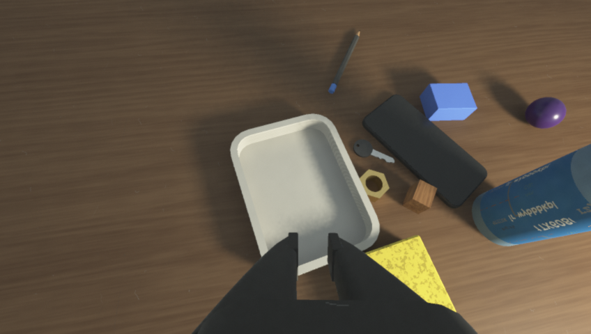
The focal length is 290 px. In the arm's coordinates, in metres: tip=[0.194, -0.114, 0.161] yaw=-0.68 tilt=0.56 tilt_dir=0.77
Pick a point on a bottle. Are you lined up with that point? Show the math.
Bottle: at (539, 202)
Where the gripper would land: (291, 268)
Error right in the image: about 0.220 m
Error up in the image: about 0.056 m
Image right, in the arm's axes = (cos(yaw), sin(yaw)) = (cos(-0.68), sin(-0.68)) = (0.778, -0.629)
Image up, in the arm's axes = (-sin(yaw), cos(yaw)) = (0.629, 0.778)
Move = error right * image right + error up * image up = 0.220 * (0.778, -0.629) + 0.056 * (0.629, 0.778) = (0.206, -0.095) m
New position = tip + move = (0.194, -0.114) + (0.206, -0.095) = (0.400, -0.209) m
Distance to move = sqrt(0.206^2 + (-0.095)^2) = 0.227 m
Lined up (within 0.02 m)? 0.227 >= 0.02, so no
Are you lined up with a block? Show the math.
Block: at (419, 197)
Where the gripper would land: (291, 268)
Error right in the image: about 0.141 m
Error up in the image: about 0.077 m
Image right, in the arm's axes = (cos(yaw), sin(yaw)) = (cos(-0.68), sin(-0.68)) = (0.778, -0.629)
Image up, in the arm's axes = (-sin(yaw), cos(yaw)) = (0.629, 0.778)
Move = error right * image right + error up * image up = 0.141 * (0.778, -0.629) + 0.077 * (0.629, 0.778) = (0.158, -0.029) m
New position = tip + move = (0.194, -0.114) + (0.158, -0.029) = (0.352, -0.143) m
Distance to move = sqrt(0.158^2 + (-0.029)^2) = 0.161 m
Lined up (within 0.02 m)? 0.161 >= 0.02, so no
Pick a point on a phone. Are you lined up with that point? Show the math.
Phone: at (425, 150)
Where the gripper would land: (291, 268)
Error right in the image: about 0.169 m
Error up in the image: about 0.147 m
Image right, in the arm's axes = (cos(yaw), sin(yaw)) = (cos(-0.68), sin(-0.68)) = (0.778, -0.629)
Image up, in the arm's axes = (-sin(yaw), cos(yaw)) = (0.629, 0.778)
Move = error right * image right + error up * image up = 0.169 * (0.778, -0.629) + 0.147 * (0.629, 0.778) = (0.224, 0.008) m
New position = tip + move = (0.194, -0.114) + (0.224, 0.008) = (0.418, -0.106) m
Distance to move = sqrt(0.224^2 + 0.008^2) = 0.224 m
Lined up (within 0.02 m)? 0.224 >= 0.02, so no
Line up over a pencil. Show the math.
Pencil: at (343, 63)
Where the gripper would land: (291, 268)
Error right in the image: about 0.070 m
Error up in the image: about 0.284 m
Image right, in the arm's axes = (cos(yaw), sin(yaw)) = (cos(-0.68), sin(-0.68)) = (0.778, -0.629)
Image up, in the arm's axes = (-sin(yaw), cos(yaw)) = (0.629, 0.778)
Move = error right * image right + error up * image up = 0.070 * (0.778, -0.629) + 0.284 * (0.629, 0.778) = (0.233, 0.177) m
New position = tip + move = (0.194, -0.114) + (0.233, 0.177) = (0.427, 0.063) m
Distance to move = sqrt(0.233^2 + 0.177^2) = 0.293 m
Lined up to begin with (within 0.02 m)? 0.293 >= 0.02, so no
